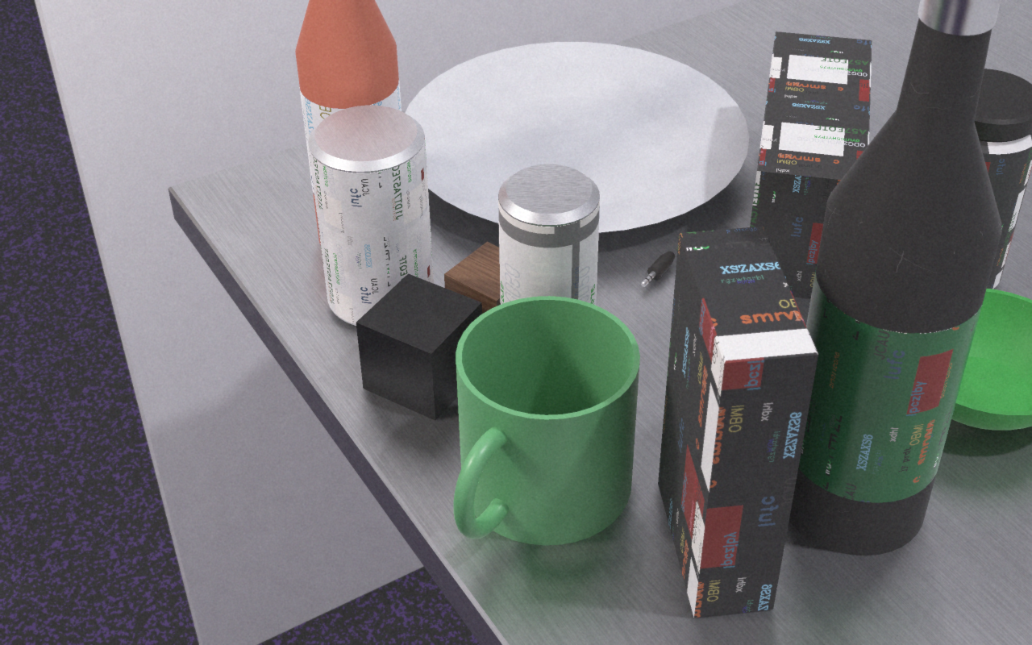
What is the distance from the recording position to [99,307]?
214.7 centimetres

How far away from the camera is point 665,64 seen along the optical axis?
1.048 meters

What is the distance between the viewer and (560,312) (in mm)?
734

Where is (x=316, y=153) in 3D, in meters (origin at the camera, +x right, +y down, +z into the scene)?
(-0.111, -0.094, 0.782)

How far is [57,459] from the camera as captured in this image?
6.247 ft

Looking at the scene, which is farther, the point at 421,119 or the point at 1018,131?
the point at 421,119

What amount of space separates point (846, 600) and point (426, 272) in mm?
312

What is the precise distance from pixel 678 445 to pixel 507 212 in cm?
14.8

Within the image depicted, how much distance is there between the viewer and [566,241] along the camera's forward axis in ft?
2.365

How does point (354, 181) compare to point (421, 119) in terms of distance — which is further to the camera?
point (421, 119)

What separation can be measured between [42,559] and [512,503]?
1238 millimetres

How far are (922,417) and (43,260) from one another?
185.0 centimetres

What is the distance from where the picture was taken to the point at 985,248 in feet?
1.965

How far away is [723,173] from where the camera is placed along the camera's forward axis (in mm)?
940

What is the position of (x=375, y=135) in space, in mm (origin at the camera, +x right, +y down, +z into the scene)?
(-79, -105, 791)

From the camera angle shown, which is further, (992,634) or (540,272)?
(540,272)

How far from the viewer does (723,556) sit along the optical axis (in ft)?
2.155
